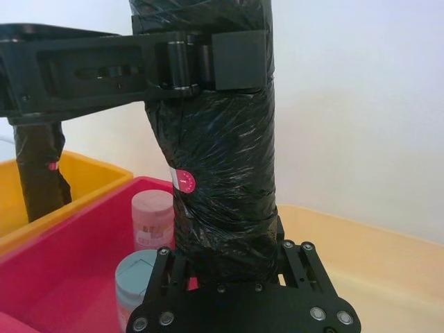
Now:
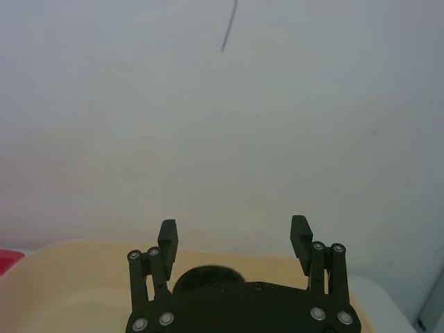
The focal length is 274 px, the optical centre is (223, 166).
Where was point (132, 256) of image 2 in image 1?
on the gripper
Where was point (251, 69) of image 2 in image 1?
out of view
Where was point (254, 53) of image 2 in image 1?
out of view
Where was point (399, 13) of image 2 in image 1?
out of view
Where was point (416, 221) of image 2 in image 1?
out of view
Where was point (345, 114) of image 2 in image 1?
out of view
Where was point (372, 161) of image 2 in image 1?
out of view
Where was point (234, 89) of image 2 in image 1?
out of view
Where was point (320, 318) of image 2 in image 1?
on the gripper
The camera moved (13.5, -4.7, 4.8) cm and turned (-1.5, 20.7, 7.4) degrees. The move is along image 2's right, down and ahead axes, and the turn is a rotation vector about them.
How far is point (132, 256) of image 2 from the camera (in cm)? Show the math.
In image 1: it moves with the camera, so can't triangulate
Estimated depth ≈ 14.8 cm
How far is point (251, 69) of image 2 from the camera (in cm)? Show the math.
In image 1: out of view, so can't triangulate
Estimated depth ≈ 31.9 cm
